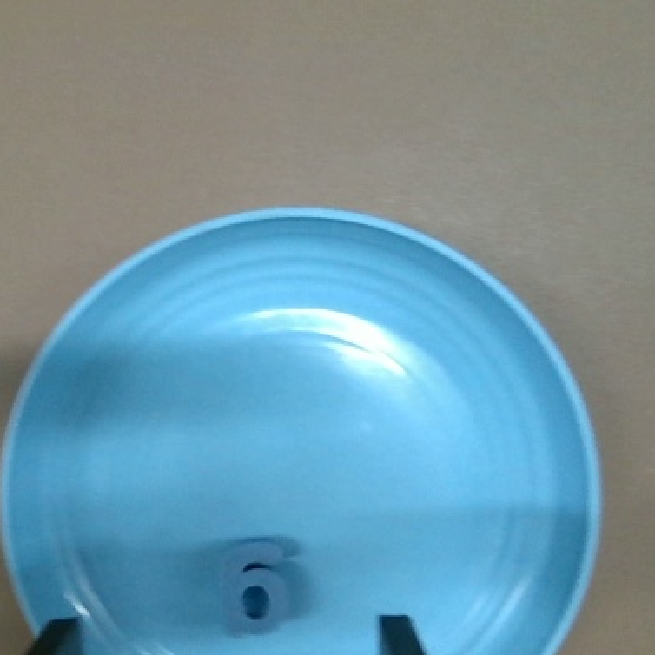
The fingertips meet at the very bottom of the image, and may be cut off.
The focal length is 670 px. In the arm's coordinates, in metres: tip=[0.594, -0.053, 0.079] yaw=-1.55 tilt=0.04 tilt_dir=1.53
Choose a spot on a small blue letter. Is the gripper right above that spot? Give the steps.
Small blue letter: at (258, 589)
Where the gripper would land: (251, 535)
Gap right in the image ≈ 0.002 m
Gap up in the image ≈ -0.020 m
Image right, in the arm's axes = (cos(yaw), sin(yaw)) = (cos(-1.55), sin(-1.55)) = (0.021, -1.000)
Image up, in the arm's axes = (-sin(yaw), cos(yaw)) = (1.000, 0.021)
Move = gap right × image right + gap up × image up = 0.002 × (0.021, -1.000) + (-0.020) × (1.000, 0.021) = (-0.020, -0.002) m
Target = tip + move = (0.594, -0.053) + (-0.020, -0.002) = (0.574, -0.055) m
Distance to move = √((-0.020)² + (-0.002)²) = 0.02010 m
Lined up (within 0.02 m)? 0.02010 ≥ 0.02, so no
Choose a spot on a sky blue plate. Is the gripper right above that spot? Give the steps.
Sky blue plate: at (410, 372)
Where the gripper would land: (251, 535)
Gap right in the image ≈ 0.056 m
Gap up in the image ≈ 0.058 m
Image right, in the arm's axes = (cos(yaw), sin(yaw)) = (cos(-1.55), sin(-1.55)) = (0.021, -1.000)
Image up, in the arm's axes = (-sin(yaw), cos(yaw)) = (1.000, 0.021)
Move = gap right × image right + gap up × image up = 0.056 × (0.021, -1.000) + 0.058 × (1.000, 0.021) = (0.059, -0.055) m
Target = tip + move = (0.594, -0.053) + (0.059, -0.055) = (0.653, -0.108) m
Distance to move = √(0.059² + (-0.055)²) = 0.081 m
Lined up (within 0.02 m)? 0.081 ≥ 0.02, so no
